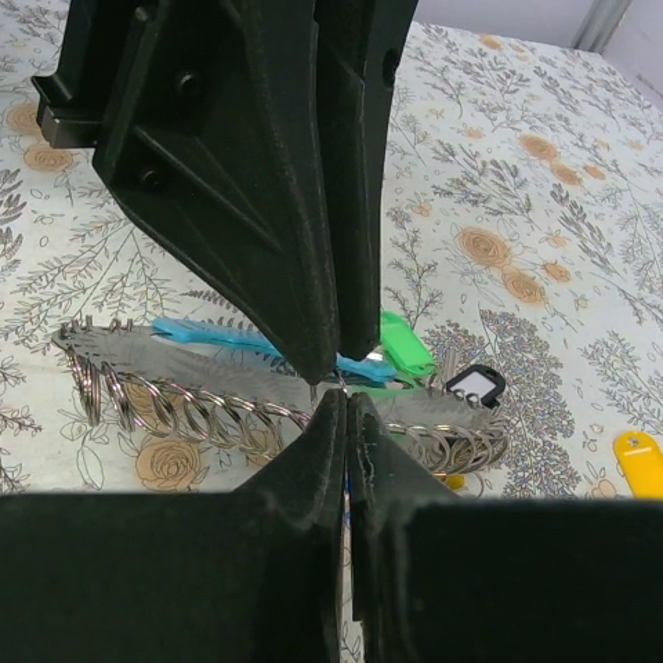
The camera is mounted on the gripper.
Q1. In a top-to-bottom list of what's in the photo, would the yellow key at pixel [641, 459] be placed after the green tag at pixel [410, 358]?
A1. Yes.

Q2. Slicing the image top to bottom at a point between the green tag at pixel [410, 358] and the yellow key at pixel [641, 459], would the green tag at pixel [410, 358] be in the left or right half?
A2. Left.

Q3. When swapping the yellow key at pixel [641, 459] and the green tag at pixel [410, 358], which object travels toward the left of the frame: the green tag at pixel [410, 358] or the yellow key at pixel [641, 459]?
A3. The yellow key.

